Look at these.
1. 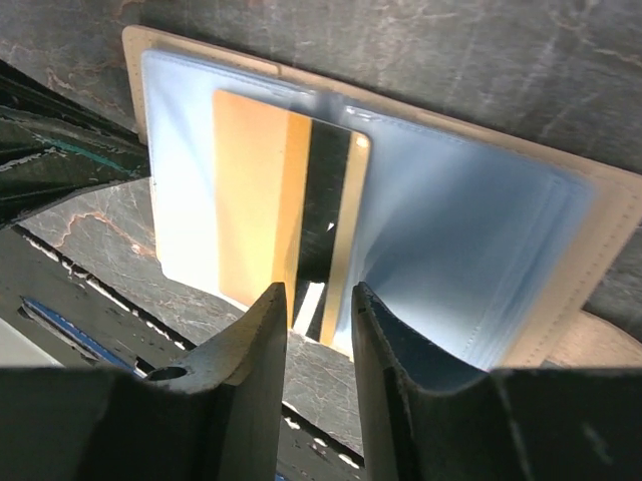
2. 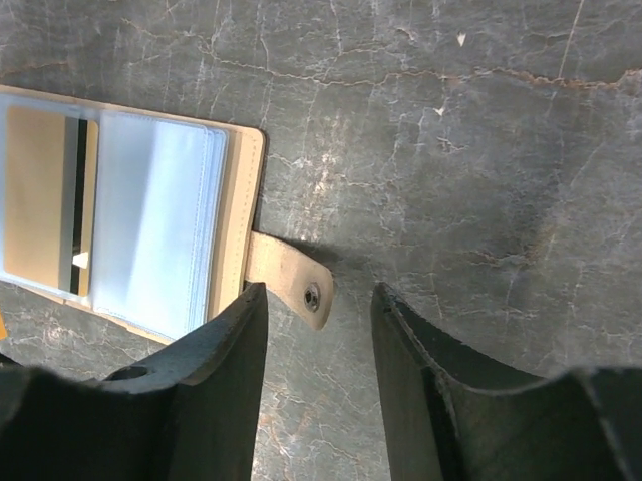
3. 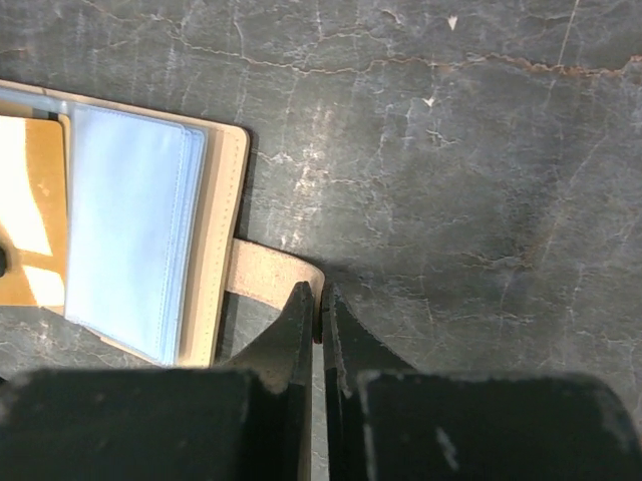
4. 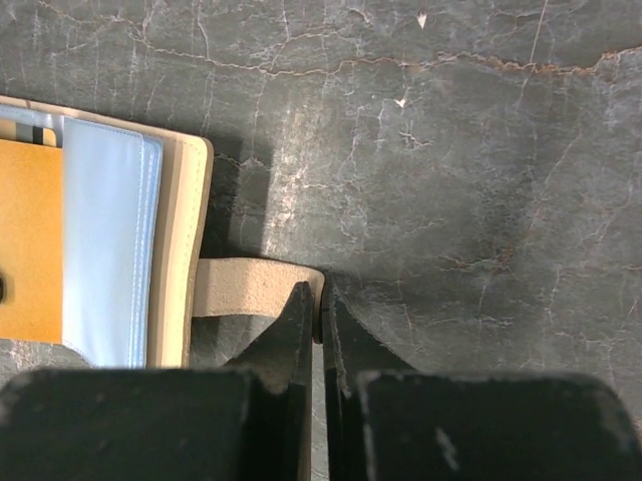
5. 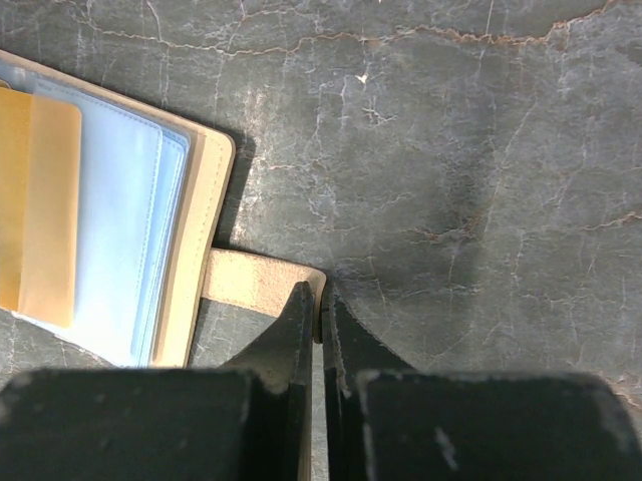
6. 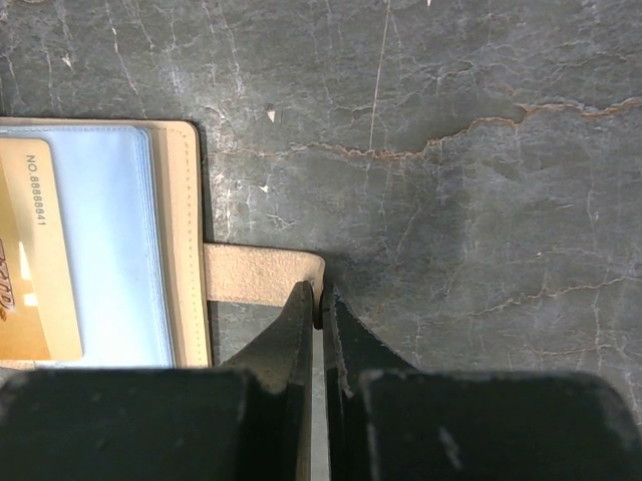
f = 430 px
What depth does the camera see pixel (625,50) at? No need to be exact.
approximately 119 mm

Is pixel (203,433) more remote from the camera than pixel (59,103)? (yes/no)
no

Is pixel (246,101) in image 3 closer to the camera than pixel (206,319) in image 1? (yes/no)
yes

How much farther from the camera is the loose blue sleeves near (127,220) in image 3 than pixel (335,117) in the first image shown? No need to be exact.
51 mm

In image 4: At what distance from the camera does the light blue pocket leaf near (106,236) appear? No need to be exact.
approximately 168 mm

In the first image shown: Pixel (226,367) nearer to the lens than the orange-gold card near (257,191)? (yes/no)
yes

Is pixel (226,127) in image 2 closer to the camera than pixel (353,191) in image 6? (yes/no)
no

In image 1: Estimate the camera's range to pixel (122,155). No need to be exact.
approximately 156 mm

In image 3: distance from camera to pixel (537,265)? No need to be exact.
approximately 135 mm

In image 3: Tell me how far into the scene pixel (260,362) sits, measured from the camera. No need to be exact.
approximately 81 mm

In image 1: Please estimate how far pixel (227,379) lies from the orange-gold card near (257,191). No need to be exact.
approximately 86 mm

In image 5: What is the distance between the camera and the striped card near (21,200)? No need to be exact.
approximately 159 mm

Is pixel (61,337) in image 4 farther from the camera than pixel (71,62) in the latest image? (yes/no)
yes

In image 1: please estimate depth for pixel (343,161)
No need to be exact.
approximately 127 mm

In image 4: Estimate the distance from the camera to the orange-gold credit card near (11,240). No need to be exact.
approximately 178 mm

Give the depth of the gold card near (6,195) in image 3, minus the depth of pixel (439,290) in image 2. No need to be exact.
25 mm

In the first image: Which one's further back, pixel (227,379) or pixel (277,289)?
pixel (277,289)

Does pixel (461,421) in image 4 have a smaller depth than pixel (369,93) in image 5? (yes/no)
yes

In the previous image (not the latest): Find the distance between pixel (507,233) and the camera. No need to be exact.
approximately 136 mm

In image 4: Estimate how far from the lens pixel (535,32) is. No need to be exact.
approximately 120 mm

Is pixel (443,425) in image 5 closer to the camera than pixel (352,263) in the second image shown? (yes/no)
yes

